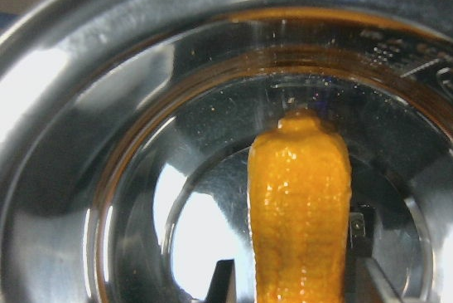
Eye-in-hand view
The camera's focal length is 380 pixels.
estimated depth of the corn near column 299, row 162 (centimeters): 14
